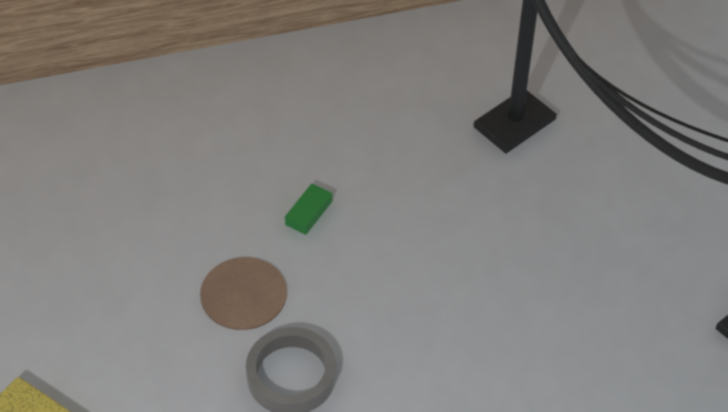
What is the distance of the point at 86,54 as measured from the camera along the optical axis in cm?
186.6

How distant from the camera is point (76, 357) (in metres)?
1.615

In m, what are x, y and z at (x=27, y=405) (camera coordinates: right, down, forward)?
(-0.356, 0.211, 1.534)

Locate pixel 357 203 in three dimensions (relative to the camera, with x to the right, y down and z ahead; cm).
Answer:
(-0.8, -0.3, 175.2)

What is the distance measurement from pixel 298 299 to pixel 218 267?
10.3cm

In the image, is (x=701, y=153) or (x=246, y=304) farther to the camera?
(x=701, y=153)

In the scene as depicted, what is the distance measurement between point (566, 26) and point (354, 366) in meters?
0.602

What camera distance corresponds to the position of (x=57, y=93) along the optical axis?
1.860 metres

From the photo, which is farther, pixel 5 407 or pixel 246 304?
pixel 246 304

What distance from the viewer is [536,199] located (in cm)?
175.8

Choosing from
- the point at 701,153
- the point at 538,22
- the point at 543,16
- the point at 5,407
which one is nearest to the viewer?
the point at 5,407

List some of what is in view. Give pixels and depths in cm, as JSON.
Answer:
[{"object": "block", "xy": [308, 209], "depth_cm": 172.5}]

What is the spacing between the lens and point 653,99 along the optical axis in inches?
73.20

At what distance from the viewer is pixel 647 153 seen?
1804 mm

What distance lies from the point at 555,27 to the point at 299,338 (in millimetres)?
456

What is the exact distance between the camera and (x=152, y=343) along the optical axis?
5.337ft

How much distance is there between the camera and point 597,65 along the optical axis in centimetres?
189.6

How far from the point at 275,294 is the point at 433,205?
230 millimetres
